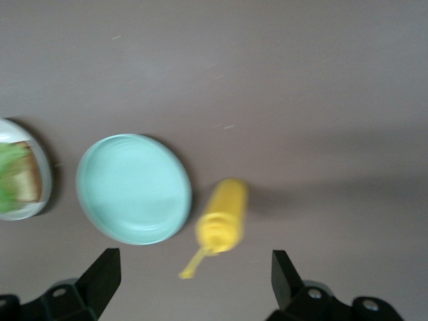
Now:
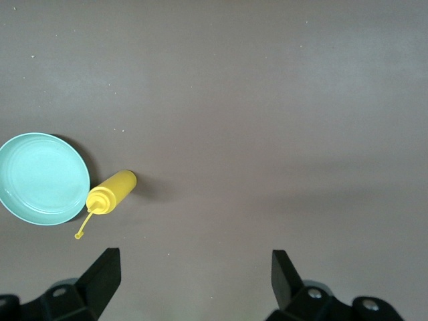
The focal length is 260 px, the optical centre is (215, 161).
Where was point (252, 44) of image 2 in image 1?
out of view
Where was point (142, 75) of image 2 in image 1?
[255, 47]
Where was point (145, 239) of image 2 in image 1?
[256, 263]
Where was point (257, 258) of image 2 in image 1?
[414, 296]
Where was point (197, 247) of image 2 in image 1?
[326, 275]
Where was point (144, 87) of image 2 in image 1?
[258, 64]
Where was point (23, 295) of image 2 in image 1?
[119, 313]
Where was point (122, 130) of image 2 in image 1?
[228, 126]
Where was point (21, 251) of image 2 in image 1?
hidden
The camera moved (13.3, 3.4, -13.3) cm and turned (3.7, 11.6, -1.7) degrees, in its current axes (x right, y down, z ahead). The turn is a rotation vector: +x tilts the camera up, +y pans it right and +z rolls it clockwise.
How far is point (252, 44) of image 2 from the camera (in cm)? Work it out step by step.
Match in image 1: out of view, so can't triangulate
Depth by eye: about 50.8 cm
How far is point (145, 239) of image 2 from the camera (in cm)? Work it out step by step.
Match in image 1: (256, 263)
Lens distortion: small
With the camera's turn undone = (256, 263) rotated by (-3.7, -11.6, 1.7) degrees = (200, 282)
Parallax in x = 200 - 145 = 55 px
Pixels from centre = 200 - 215 = -15 px
Depth = (focal length * move right - pixels from centre * move ahead) / parallax = (260 * 13.3 - (-15) * (-13.3)) / 55 = (3458 - 199.5) / 55 = 3258.5 / 55 = 59.2 cm
